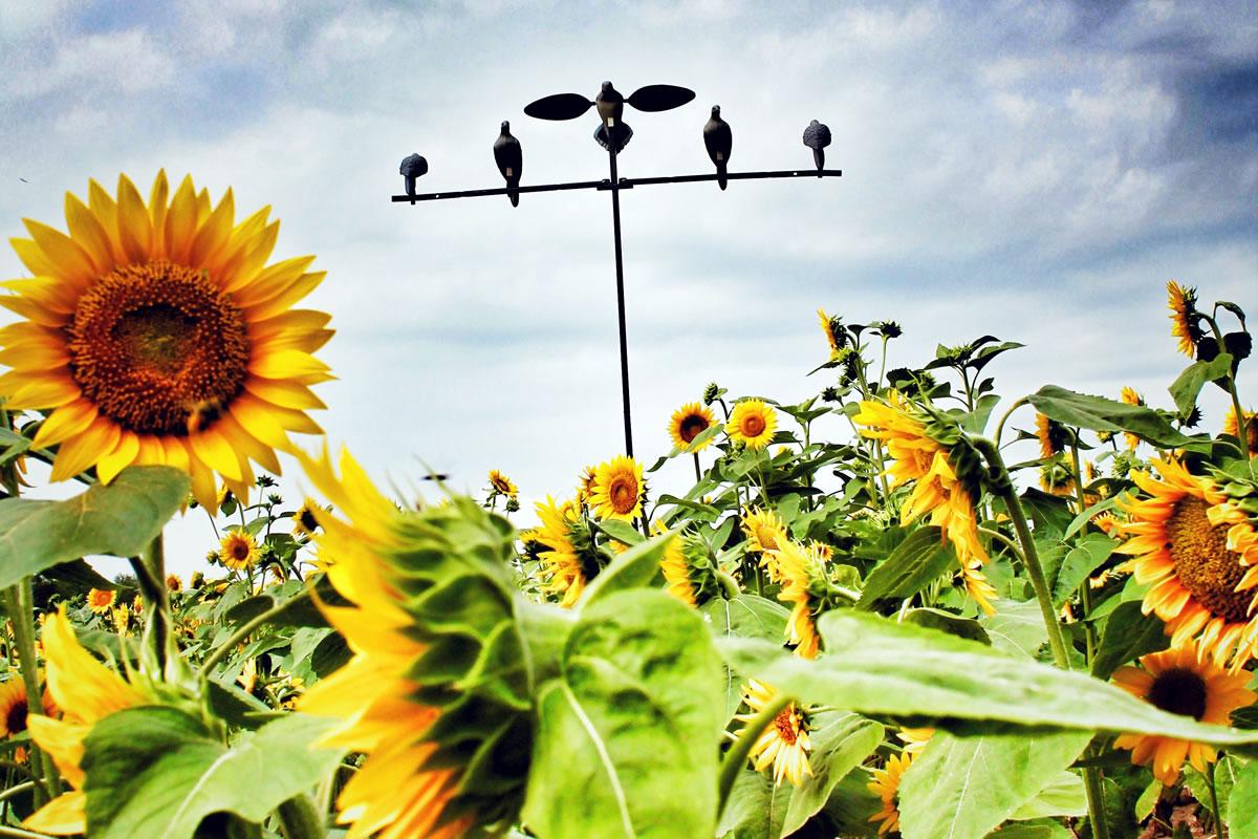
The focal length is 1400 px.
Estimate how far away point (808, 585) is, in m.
1.115
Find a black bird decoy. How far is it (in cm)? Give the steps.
Location: (610, 108)
Endpoints: (526, 113), (693, 97)
Size in pixels = √((693 - 526)² + (113 - 97)²) = 168 px
Physical size ≈ 44.4 cm
Depth = focal length · physical size / size in pixels = 1400 · 44.4 / 168 = 370.0 cm
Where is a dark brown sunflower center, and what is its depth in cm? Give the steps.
Location: (158, 348)
Endpoints: (74, 313), (243, 385)
Size in pixels = √((243 - 74)² + (385 - 313)²) = 184 px
Physical size ≈ 10.9 cm
Depth = focal length · physical size / size in pixels = 1400 · 10.9 / 184 = 82.9 cm
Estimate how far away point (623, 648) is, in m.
0.481
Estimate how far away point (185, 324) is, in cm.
83.1
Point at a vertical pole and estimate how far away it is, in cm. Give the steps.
Location: (621, 300)
Endpoints: (610, 126), (630, 455)
Size in pixels = √((630 - 610)² + (455 - 126)²) = 330 px
Physical size ≈ 89.2 cm
Depth = focal length · physical size / size in pixels = 1400 · 89.2 / 330 = 378.4 cm
